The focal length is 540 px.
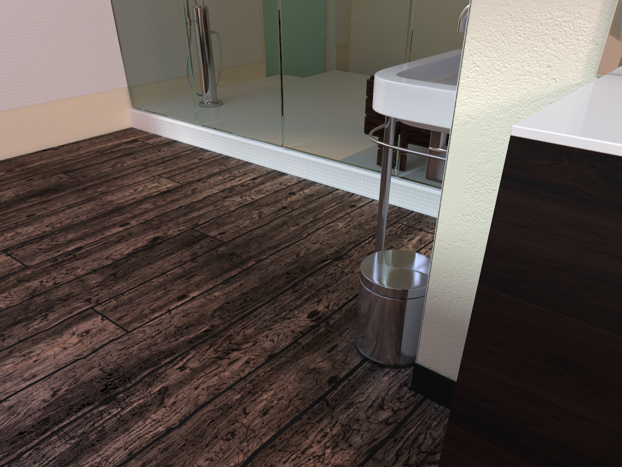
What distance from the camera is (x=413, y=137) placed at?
2.31m

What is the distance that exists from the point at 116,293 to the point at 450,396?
1161mm

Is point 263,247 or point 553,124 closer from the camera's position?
point 553,124

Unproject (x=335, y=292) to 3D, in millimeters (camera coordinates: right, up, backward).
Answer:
(85, -129, -1866)

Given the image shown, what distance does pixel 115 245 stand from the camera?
2.17m

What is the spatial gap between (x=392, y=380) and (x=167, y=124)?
2470 mm

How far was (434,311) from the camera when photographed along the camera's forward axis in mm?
1282

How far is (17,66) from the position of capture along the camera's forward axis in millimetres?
2960

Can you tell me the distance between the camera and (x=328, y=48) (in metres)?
2.40

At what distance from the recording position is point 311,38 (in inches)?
95.8

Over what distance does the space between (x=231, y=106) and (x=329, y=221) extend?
1.05 m

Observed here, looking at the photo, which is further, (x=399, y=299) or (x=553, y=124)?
(x=399, y=299)

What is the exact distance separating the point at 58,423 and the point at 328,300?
883 mm

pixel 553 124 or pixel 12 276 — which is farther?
pixel 12 276

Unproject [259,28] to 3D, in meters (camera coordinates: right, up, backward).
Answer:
(-0.25, 1.09, -2.61)

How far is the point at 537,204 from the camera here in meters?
0.61

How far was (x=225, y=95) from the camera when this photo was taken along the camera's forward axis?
295 centimetres

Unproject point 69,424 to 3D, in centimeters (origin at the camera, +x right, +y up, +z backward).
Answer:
(-61, -43, -136)

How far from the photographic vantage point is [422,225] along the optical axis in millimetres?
2316

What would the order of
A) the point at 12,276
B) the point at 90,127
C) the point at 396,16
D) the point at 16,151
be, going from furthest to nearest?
the point at 90,127 → the point at 16,151 → the point at 396,16 → the point at 12,276

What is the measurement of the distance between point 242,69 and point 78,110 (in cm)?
120

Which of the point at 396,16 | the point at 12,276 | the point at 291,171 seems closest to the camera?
the point at 12,276

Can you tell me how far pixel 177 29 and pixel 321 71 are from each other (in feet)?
3.33
